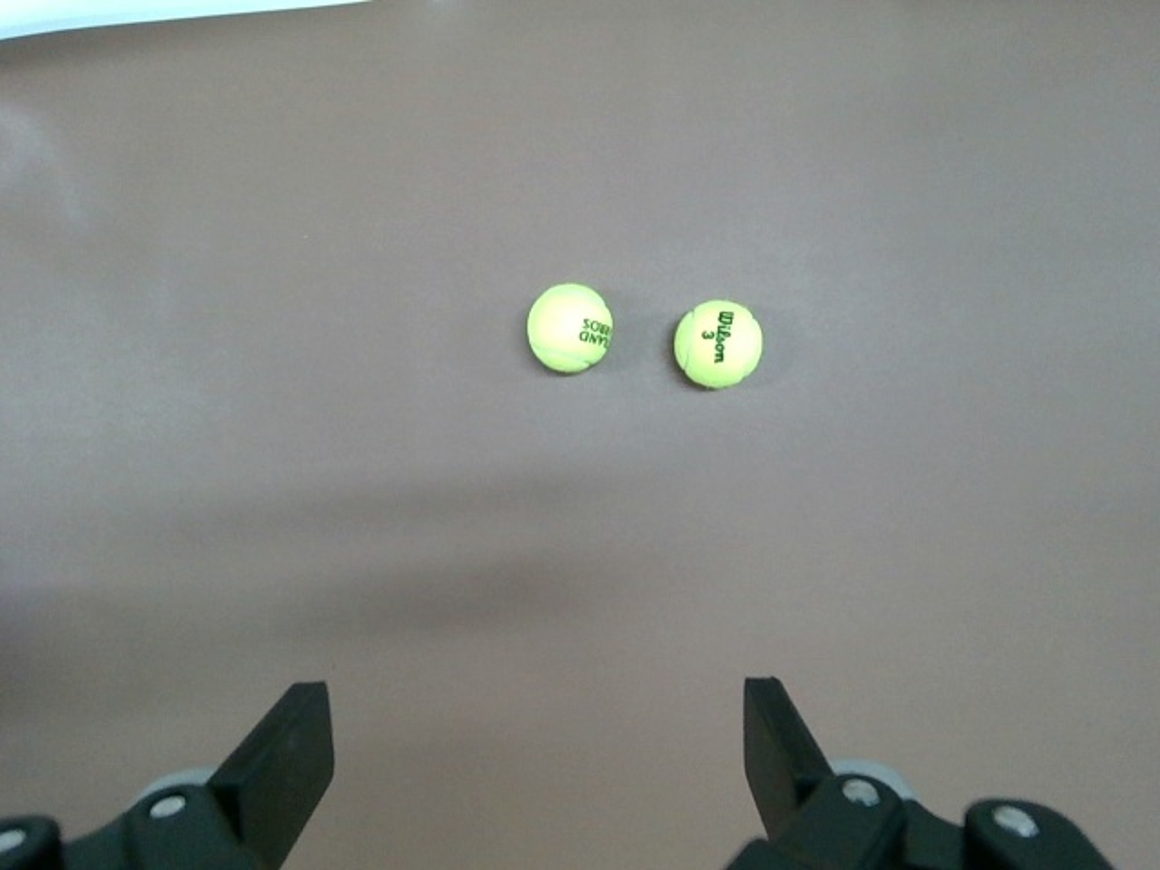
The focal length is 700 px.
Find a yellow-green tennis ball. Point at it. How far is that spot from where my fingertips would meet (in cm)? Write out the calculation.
Where the fingertips would meet: at (538, 693), depth ≈ 16.4 cm
Yellow-green tennis ball: at (570, 318), depth ≈ 53.4 cm
Ahead = object depth − fingertip depth = 53.4 − 16.4 = 37.0 cm
Right of the fingertips ≈ 0.0 cm
Down from the fingertips ≈ -15.1 cm
Distance = √(ahead² + right² + down²) = √(37.0² + 0.0² + (-15.1)²) = 40.0 cm
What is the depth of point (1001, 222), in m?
0.58
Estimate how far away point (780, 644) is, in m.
0.60
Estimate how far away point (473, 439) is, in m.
0.60
